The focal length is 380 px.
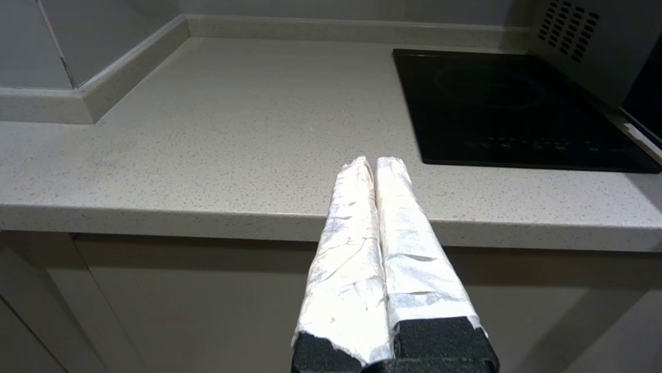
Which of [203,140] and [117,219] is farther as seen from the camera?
[203,140]

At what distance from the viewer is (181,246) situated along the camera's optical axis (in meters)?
0.462

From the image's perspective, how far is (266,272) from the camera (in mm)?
480

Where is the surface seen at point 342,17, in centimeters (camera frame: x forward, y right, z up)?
(84.2, 2.7, 37.4)

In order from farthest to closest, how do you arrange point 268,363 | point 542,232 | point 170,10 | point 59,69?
point 170,10 → point 268,363 → point 59,69 → point 542,232

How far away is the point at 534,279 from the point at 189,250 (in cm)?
44.4

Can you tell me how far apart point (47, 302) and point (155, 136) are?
11.46 inches

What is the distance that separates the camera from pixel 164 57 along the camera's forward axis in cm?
73.8

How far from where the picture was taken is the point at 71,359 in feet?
2.011

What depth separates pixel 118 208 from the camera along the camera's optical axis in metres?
0.402

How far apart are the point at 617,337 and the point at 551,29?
54.8 centimetres

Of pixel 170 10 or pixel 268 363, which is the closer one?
pixel 268 363

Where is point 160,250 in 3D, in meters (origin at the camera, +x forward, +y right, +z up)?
(0.466, -0.211, -0.079)

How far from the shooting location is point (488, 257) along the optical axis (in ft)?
1.533

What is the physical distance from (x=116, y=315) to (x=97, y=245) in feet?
0.524

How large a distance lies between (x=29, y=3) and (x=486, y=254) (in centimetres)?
62.4

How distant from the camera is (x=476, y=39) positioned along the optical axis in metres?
0.834

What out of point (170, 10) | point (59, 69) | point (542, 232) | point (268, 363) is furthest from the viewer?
point (170, 10)

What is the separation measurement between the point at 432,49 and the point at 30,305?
0.854 meters

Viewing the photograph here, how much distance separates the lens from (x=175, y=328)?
57.6cm

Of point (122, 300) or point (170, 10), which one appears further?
point (170, 10)

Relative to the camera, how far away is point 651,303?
0.504 metres

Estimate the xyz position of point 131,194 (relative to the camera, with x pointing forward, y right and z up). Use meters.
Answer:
(0.418, -0.220, -0.009)
